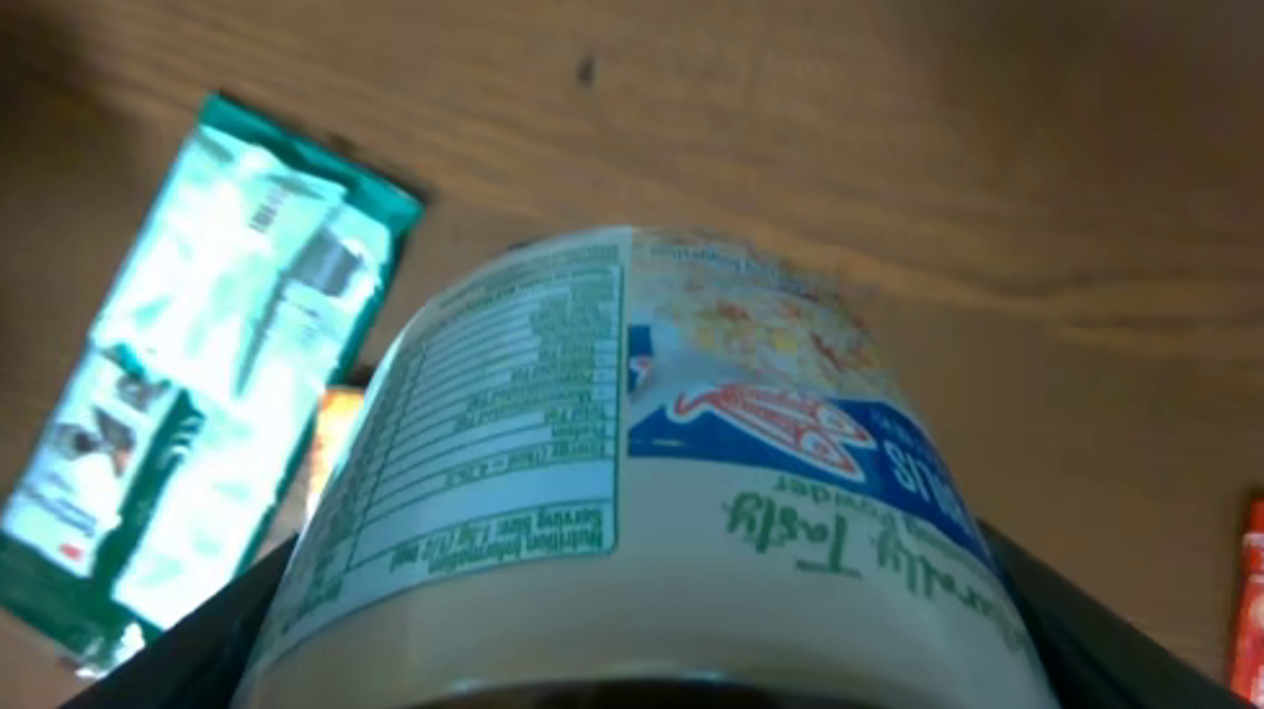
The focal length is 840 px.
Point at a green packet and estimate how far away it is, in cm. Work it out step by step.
Pixel: (233, 320)
Opposite edges: (67, 649), (322, 148)
Size in the image = sqrt((322 - 67)^2 + (649 - 148)^2) = 562 px
True size ≈ 30.0 cm
Depth = focal length * true size / size in the image = 840 * 30.0 / 562 = 44.8 cm
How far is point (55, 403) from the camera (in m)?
0.455
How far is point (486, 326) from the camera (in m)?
0.083
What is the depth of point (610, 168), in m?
0.436
